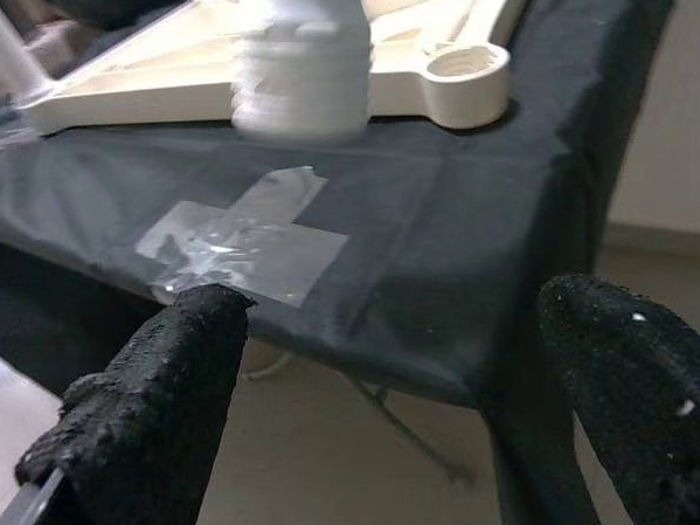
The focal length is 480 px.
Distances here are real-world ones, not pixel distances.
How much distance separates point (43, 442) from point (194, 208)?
298mm

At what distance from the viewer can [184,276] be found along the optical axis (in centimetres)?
28.5

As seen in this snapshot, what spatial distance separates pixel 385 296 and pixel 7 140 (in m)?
0.564

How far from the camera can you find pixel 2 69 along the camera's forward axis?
1.644 ft

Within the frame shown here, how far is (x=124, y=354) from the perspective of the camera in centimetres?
7.0

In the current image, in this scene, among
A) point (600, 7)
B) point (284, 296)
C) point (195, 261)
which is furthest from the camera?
point (600, 7)

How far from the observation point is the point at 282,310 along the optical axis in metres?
0.240

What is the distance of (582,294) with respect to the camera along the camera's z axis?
0.086 meters

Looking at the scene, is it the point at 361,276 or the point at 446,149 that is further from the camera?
the point at 446,149

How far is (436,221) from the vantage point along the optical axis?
0.815 ft

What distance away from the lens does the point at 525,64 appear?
13.02 inches

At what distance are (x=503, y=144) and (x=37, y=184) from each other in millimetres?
425

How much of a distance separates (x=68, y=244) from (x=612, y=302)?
376 mm

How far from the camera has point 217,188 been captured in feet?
1.142

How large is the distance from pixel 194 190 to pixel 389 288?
200 millimetres

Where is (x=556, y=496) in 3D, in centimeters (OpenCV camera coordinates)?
(8.8, 10.0, 20.0)

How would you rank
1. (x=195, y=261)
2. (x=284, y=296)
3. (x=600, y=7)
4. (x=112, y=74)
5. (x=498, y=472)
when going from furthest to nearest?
(x=112, y=74), (x=600, y=7), (x=195, y=261), (x=284, y=296), (x=498, y=472)

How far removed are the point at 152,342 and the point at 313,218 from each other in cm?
21.6

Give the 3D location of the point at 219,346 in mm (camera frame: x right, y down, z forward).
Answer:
(-23, 15, 84)

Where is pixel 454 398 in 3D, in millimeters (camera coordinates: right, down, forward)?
(42, 54, 190)

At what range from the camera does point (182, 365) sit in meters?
0.070

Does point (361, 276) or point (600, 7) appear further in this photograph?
point (600, 7)

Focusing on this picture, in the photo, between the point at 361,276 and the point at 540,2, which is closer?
the point at 361,276
